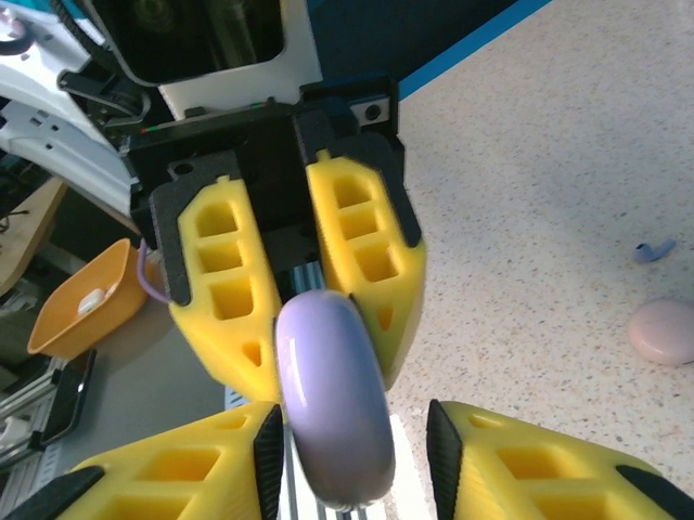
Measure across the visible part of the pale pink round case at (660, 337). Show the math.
Actual size ≈ 4.6 cm
Opposite edges: (660, 299), (660, 363)
Apparent size = 363 − 299 = 64 px
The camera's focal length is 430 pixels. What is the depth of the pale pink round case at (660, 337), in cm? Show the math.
Depth = focal length × actual size ÷ apparent size = 430 × 4.6 ÷ 64 = 30.9 cm
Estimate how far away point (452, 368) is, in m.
0.384
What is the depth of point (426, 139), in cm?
59.1
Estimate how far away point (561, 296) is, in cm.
36.8
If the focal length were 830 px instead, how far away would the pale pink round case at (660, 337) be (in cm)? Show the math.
Depth = focal length × actual size ÷ apparent size = 830 × 4.6 ÷ 64 = 59.7 cm
